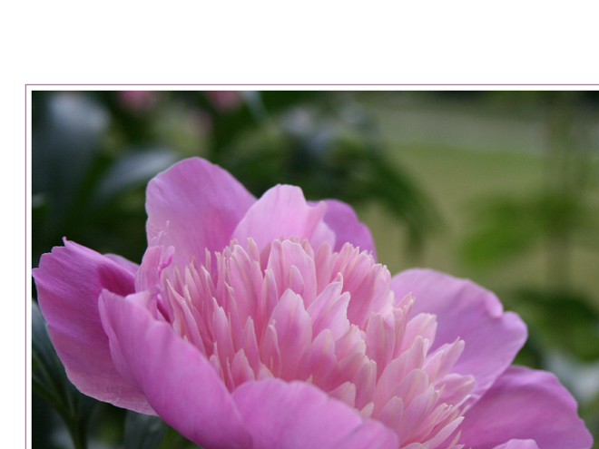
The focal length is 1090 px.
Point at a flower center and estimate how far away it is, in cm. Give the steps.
Position in the image: (326, 341)
Edge pixels: (192, 259), (459, 423)
Size in pixels = √((459 − 192)² + (423 − 259)²) = 313 px
Actual size ≈ 6.8 cm
Depth = focal length × actual size / size in pixels = 1090 × 6.8 / 313 = 23.7 cm
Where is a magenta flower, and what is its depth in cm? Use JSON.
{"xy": [319, 371], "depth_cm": 23.6}
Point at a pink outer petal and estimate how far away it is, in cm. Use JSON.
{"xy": [177, 382], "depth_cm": 22.1}
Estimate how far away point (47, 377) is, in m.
0.275
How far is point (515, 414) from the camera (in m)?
0.266
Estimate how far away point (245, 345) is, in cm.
23.3
